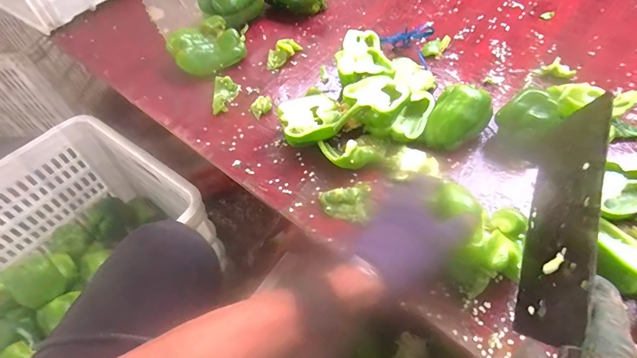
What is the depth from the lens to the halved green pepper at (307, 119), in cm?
50.3
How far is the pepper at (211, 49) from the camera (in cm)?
63.2
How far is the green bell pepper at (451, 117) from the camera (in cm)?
46.5
